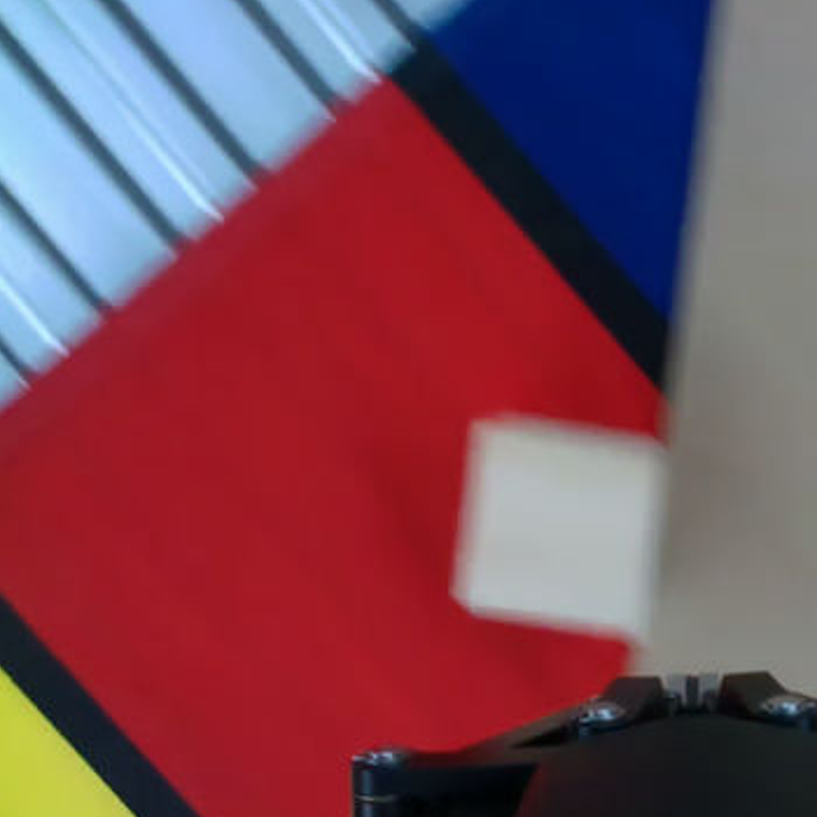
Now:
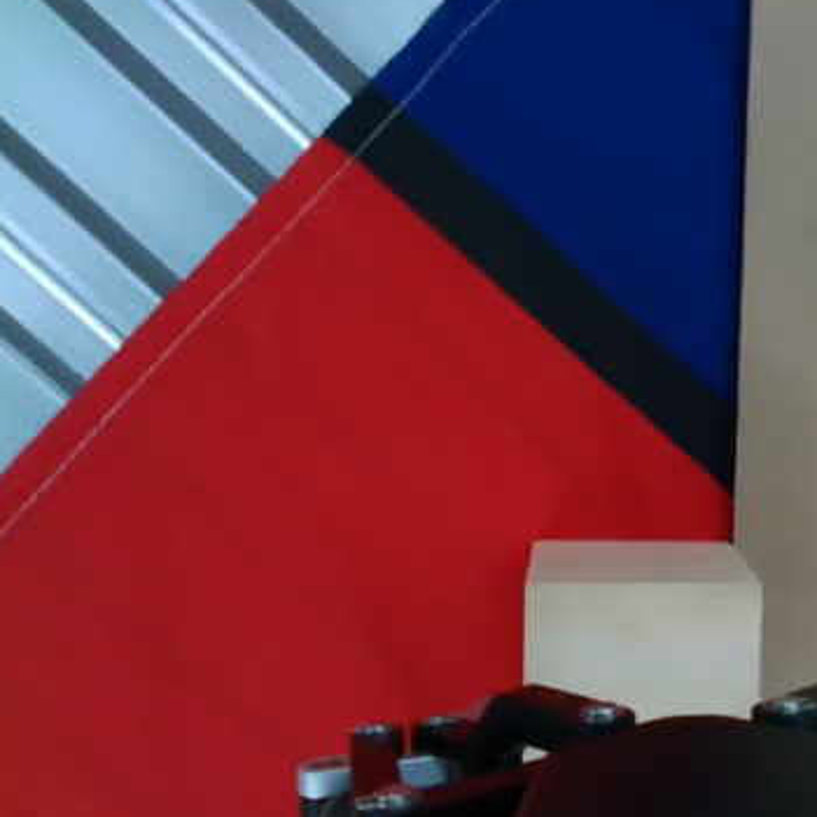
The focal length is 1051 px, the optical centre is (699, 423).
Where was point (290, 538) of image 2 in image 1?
[315, 378]
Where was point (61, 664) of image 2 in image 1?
[132, 447]
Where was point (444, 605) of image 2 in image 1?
[425, 450]
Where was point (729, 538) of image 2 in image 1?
[657, 434]
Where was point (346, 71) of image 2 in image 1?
[408, 25]
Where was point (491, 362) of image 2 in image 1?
[487, 265]
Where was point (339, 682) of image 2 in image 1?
[336, 497]
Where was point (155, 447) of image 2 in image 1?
[226, 292]
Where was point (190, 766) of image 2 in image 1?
[215, 543]
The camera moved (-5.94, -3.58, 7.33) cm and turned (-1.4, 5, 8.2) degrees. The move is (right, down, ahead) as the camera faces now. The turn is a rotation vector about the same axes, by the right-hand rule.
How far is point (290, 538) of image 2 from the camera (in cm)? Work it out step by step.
Match in image 1: (315, 378)
Lens distortion: small
Without the rotation = (315, 378) rotated by (1.4, -5, -8.2) degrees = (203, 414)
Disparity in y = 414 - 538 = -124 px
Pixels from centre = 414 - 423 = -9 px
Depth = (focal length * move down - pixels from centre * move ahead) / disparity = (1051 * (-3.58) - (-9) * 7.33) / (-124) = (-3762.58 - (-65.97)) / (-124) = -3696.61 / (-124) = 29.8 cm
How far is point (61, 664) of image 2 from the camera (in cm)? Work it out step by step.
Match in image 1: (132, 447)
Lens distortion: small
Without the rotation = (132, 447) rotated by (1.4, -5, -8.2) degrees = (17, 514)
Disparity in y = 514 - 664 = -150 px
Pixels from centre = 514 - 423 = 91 px
Depth = (focal length * move down - pixels from centre * move ahead) / disparity = (1051 * (-3.58) - 91 * 7.33) / (-150) = (-3762.58 - 667.03) / (-150) = -4429.61 / (-150) = 29.5 cm
